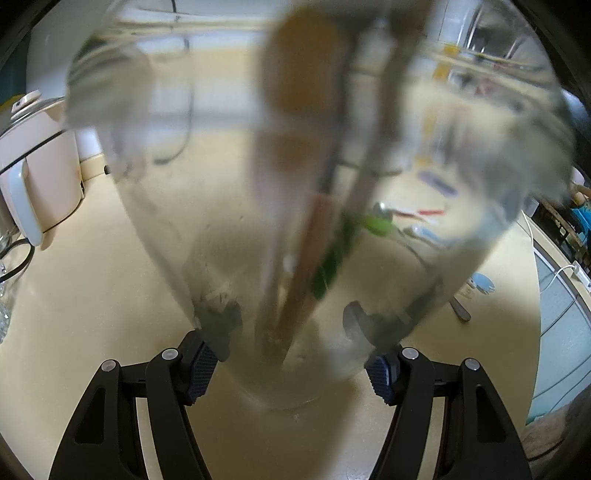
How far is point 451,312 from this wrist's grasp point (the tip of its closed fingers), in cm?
15.8

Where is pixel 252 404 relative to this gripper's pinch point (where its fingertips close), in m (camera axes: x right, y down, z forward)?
(-0.022, 0.058, -0.018)

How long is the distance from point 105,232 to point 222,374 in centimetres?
22.5

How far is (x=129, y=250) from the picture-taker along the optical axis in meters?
0.195

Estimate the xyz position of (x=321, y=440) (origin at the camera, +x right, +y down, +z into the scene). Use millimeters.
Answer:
(18, 110, 96)

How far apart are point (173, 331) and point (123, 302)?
6.0 cm

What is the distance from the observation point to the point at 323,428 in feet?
0.335

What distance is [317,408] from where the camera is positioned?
0.112 meters

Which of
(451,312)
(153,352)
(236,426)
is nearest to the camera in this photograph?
(236,426)

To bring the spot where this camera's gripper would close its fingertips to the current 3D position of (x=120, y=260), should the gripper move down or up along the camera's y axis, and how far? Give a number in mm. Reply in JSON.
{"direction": "up", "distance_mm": 25}

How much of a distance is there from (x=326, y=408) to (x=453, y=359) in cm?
11.3

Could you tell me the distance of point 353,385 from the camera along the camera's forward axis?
0.405ft

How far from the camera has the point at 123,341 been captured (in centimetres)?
12.7

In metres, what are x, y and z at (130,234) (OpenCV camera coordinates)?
(-0.181, -0.018, 0.212)

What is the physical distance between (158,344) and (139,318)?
0.098 feet

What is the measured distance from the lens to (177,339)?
138 mm

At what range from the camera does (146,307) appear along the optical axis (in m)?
0.152

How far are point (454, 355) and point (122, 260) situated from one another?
317 millimetres

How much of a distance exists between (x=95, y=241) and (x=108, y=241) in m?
0.023

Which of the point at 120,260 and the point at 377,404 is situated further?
the point at 120,260

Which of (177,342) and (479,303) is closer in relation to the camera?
(177,342)

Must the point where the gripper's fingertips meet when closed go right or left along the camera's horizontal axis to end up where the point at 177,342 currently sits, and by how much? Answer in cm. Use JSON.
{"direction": "left", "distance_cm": 7.9}

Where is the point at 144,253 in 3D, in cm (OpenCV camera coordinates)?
(-14.6, 0.3, 19.5)

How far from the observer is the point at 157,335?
137 mm

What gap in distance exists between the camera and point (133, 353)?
0.401 ft

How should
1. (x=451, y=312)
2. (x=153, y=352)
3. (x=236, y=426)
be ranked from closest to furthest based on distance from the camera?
(x=236, y=426)
(x=153, y=352)
(x=451, y=312)

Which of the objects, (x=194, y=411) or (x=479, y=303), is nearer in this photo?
(x=194, y=411)
